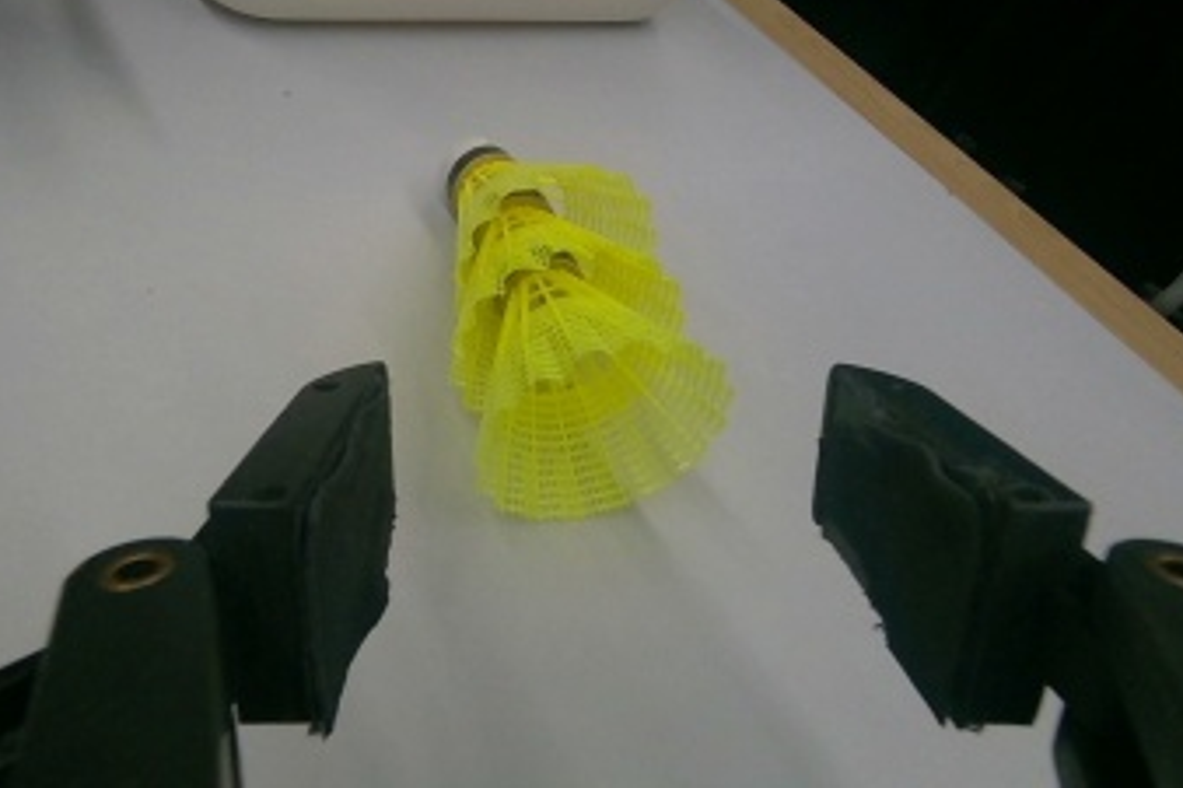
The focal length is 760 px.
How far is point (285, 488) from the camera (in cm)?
7.0
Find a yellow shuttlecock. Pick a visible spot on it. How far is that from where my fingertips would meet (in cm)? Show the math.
Where the fingertips would meet: pixel (601, 412), depth ~ 11.2 cm
Yellow shuttlecock: pixel (596, 394), depth ~ 20.9 cm
Ahead = object depth - fingertip depth = 20.9 - 11.2 = 9.7 cm
Right of the fingertips ~ 0.6 cm
Down from the fingertips ~ 0.1 cm
Straight-line distance = sqrt(ahead**2 + right**2 + down**2) = sqrt(9.7**2 + 0.6**2 + 0.1**2) = 9.7 cm
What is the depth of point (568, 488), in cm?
20.4
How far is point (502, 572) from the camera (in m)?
0.19
